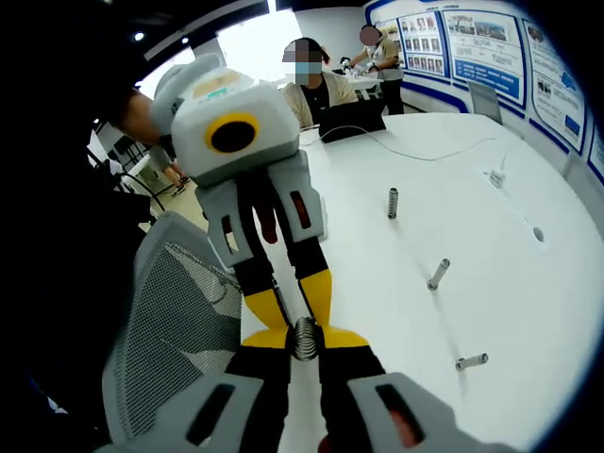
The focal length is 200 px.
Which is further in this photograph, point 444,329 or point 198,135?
point 444,329

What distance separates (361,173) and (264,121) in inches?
14.89

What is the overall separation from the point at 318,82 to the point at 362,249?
0.78 m

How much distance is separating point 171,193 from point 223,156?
3.31 metres

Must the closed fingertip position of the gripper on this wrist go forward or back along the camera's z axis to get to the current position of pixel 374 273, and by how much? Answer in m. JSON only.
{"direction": "forward", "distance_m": 0.137}

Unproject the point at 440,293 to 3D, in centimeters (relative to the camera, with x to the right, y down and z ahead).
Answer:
(17.9, 8.1, 21.2)

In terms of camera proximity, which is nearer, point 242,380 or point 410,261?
point 242,380

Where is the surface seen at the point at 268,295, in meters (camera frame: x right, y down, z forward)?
(-0.023, 0.039, 0.118)

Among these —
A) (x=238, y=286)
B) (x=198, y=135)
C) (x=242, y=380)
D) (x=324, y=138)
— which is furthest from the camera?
(x=324, y=138)

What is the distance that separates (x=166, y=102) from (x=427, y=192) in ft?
1.35

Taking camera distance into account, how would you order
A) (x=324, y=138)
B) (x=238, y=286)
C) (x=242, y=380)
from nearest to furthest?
(x=242, y=380)
(x=238, y=286)
(x=324, y=138)

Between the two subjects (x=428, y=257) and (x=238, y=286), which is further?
(x=238, y=286)

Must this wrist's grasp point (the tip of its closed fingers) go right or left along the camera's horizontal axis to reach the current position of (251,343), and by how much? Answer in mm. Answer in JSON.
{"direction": "left", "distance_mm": 29}

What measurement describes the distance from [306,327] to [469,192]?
1.382 ft

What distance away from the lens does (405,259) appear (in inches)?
10.32

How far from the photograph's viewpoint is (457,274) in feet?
0.72

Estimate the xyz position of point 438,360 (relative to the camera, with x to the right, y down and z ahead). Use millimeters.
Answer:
(156, 149, 159)

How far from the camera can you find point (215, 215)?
4.87 inches

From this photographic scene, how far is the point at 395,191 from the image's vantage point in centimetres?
28.0

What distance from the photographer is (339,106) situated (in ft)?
1.55

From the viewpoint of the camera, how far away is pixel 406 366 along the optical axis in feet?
0.56

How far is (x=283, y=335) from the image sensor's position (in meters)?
0.09

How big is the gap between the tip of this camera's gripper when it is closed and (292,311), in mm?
138

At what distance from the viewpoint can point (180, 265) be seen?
0.26 metres

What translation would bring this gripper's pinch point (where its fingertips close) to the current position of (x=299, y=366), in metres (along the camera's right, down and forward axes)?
(-0.012, 0.100, 0.077)

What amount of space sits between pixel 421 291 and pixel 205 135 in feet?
0.91

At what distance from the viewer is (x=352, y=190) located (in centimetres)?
39.0
